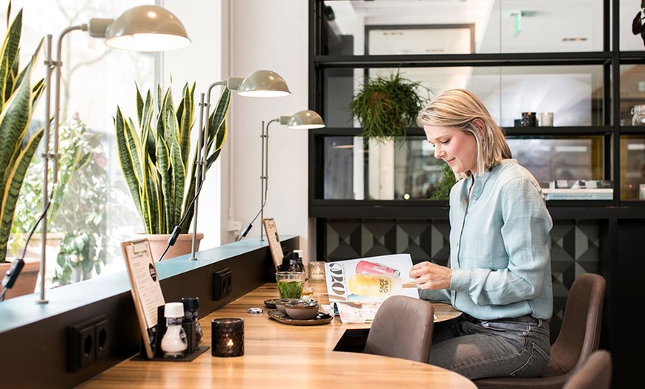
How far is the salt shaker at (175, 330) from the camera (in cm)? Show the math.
Edge pixels: (174, 302), (174, 358)
True span: about 13.9 cm
Span in pixels = 358 - 302 = 56 px
Focal length: about 690 px
Distance from the camera = focal length * true span / span in pixels = 690 * 13.9 / 56 = 171.3 cm
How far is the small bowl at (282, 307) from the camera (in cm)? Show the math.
Edge pixels: (275, 299), (299, 300)
True span: about 8.2 cm
Span in pixels = sqrt((299 - 275)^2 + (300 - 299)^2) = 24 px
Distance from the camera = focal length * true span / span in pixels = 690 * 8.2 / 24 = 235.7 cm
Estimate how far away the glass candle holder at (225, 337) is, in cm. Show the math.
Edge pixels: (227, 317), (227, 357)
True span: about 10.1 cm
Span in pixels = 357 - 317 = 40 px
Distance from the camera = focal length * true span / span in pixels = 690 * 10.1 / 40 = 174.2 cm
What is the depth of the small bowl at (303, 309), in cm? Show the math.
Edge pixels: (284, 309), (319, 309)
True span: about 11.4 cm
Span in pixels = 319 - 284 = 35 px
Distance from the camera = focal length * true span / span in pixels = 690 * 11.4 / 35 = 224.7 cm
